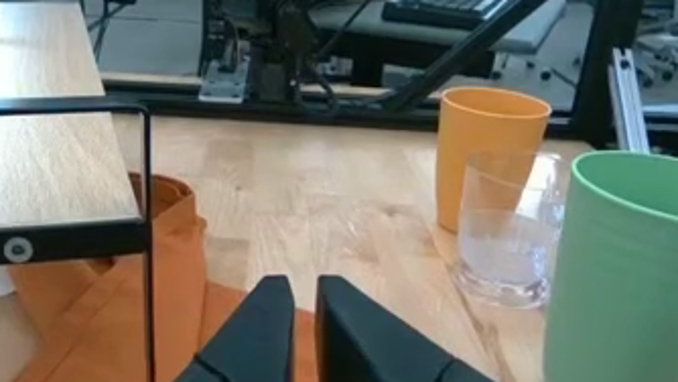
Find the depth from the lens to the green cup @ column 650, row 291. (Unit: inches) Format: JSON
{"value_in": 11.9}
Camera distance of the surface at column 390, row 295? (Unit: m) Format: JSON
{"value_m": 0.441}
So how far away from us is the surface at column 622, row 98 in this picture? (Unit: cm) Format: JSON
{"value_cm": 74.5}
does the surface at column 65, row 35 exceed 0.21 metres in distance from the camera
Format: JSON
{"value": true}
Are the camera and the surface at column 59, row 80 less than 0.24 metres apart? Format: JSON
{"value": false}
